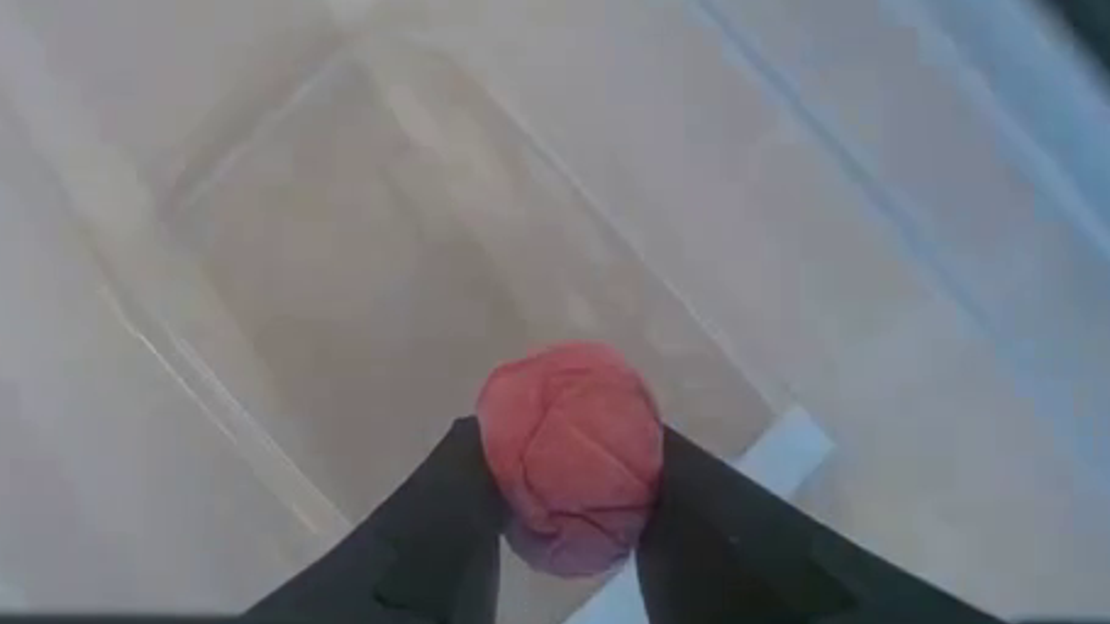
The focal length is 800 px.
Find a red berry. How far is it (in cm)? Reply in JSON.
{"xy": [572, 447], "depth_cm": 9.5}
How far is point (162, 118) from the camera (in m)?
0.143
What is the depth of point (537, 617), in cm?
14.9
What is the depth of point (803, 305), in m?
0.144
